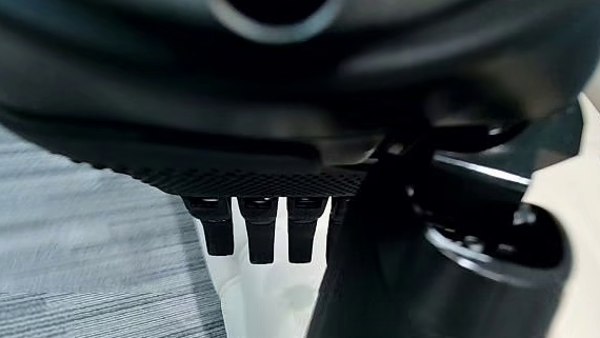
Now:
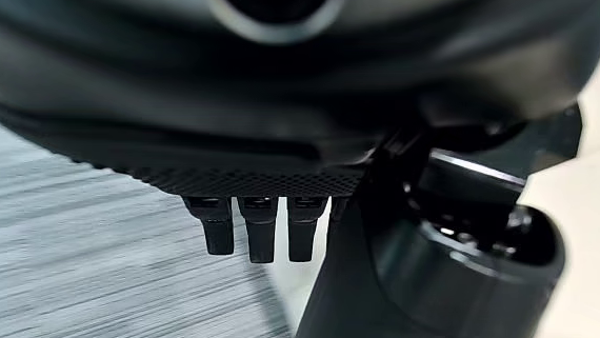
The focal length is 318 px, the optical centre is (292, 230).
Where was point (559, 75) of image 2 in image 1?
on the gripper
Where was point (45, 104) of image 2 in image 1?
on the gripper
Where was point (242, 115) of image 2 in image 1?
on the gripper
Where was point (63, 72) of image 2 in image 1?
on the gripper
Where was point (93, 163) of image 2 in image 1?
on the gripper
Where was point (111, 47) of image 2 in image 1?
on the gripper
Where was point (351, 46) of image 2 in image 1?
on the gripper
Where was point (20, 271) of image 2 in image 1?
out of view
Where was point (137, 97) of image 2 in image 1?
on the gripper
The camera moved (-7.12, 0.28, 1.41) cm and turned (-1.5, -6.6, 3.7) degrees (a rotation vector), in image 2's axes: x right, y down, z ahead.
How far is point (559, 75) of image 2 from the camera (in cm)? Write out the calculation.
Match in image 1: it moves with the camera, so can't triangulate
Depth: about 5.5 cm
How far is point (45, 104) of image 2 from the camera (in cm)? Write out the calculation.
Match in image 1: it moves with the camera, so can't triangulate
Depth: about 6.0 cm
